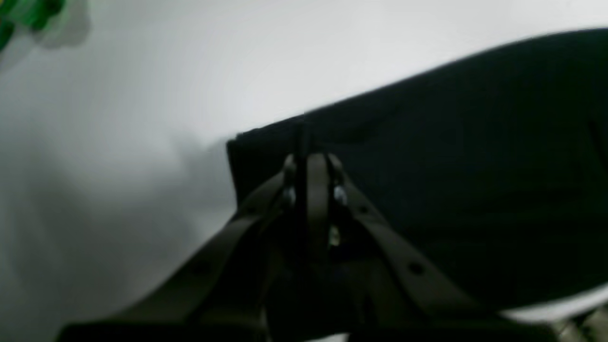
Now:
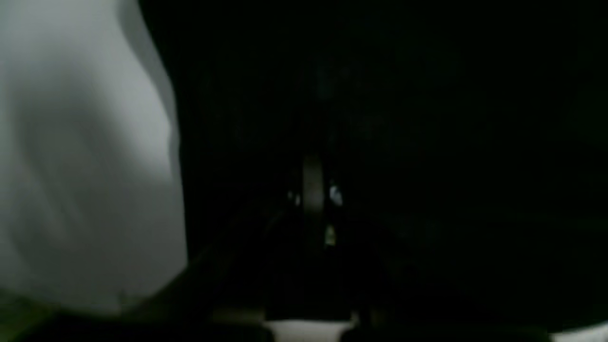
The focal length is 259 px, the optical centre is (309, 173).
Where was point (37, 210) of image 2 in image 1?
[130, 302]
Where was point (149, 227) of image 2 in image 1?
hidden
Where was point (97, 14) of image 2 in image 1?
[174, 184]
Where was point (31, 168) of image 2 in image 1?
[128, 275]
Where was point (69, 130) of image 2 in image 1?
[156, 248]
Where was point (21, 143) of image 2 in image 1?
[122, 260]
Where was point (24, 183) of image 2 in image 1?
[122, 286]
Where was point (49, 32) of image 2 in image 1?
[145, 195]
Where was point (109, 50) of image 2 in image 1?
[181, 202]
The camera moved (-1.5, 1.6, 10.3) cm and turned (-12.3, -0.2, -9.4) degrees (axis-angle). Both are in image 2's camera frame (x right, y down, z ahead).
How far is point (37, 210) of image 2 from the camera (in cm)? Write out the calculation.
Match in image 1: (130, 302)
Lens distortion: small
Corrected for the turn = (130, 302) rotated by (12.3, 0.2, 9.4) degrees = (130, 211)
Shift in x = 130 - 37 = 93 px
Pixels from centre = 130 - 309 = -179 px
Depth = (focal length × move right - pixels from centre × move ahead) / shift = (259 × (-1.5) - (-179) × 10.3) / 93 = (-388.5 - (-1843.7)) / 93 = 1455.2 / 93 = 15.6 cm
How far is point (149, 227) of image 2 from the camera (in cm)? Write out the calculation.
Match in image 1: hidden, so can't triangulate
Depth ≈ 13.4 cm
